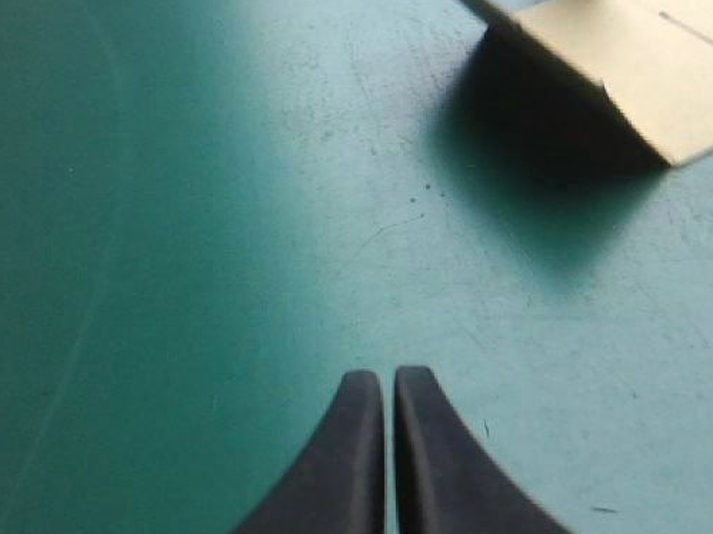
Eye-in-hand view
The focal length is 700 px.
- range to point (462, 202) (centimetres): 37.4
- point (705, 233) depth value (centimetres): 34.5
- point (112, 60) depth estimate (centimetres): 49.3
- point (536, 250) z-depth (centimetres): 34.7
- distance camera to point (689, 503) (centimetres): 26.1
- camera-to-point (110, 437) distance (centimetres): 29.9
